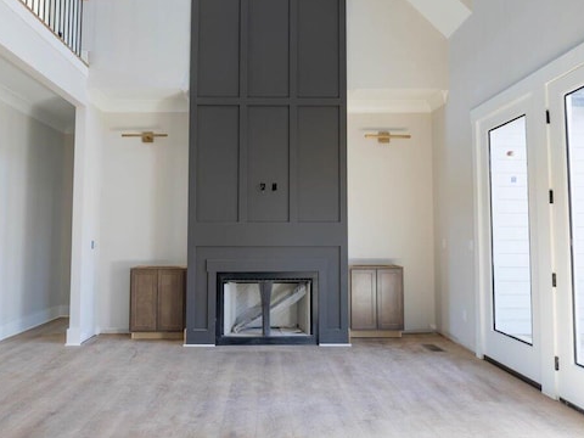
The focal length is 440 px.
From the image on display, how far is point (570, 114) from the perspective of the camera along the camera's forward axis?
319 centimetres

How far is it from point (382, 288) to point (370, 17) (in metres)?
3.20

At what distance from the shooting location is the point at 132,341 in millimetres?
4964

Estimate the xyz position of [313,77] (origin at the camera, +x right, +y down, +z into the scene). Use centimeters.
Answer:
(24, -164, 508)

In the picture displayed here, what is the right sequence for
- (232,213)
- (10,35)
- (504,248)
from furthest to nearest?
(232,213)
(504,248)
(10,35)

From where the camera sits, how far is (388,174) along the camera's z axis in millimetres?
5721

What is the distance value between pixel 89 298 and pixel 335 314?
2.90 metres

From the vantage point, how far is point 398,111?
5.76 meters

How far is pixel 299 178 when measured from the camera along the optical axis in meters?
5.03

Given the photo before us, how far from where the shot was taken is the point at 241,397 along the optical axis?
326 cm

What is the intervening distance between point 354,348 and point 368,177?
2.15m

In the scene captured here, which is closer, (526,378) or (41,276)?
(526,378)

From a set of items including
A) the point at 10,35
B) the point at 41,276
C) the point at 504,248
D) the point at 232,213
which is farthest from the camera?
the point at 41,276

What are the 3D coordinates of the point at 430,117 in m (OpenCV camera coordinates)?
(1.78, -1.32, 5.79)

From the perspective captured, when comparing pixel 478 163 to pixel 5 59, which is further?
pixel 478 163

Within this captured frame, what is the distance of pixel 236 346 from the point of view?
4864 mm

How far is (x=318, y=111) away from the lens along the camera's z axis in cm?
506

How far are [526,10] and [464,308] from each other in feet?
9.50

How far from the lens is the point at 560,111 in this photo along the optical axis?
3.25m

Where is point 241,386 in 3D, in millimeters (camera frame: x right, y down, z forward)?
(-408, 1338, 3520)

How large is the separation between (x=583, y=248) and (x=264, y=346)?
3.13 metres

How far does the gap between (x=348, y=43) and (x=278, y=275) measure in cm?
282

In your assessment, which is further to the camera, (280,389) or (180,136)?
(180,136)
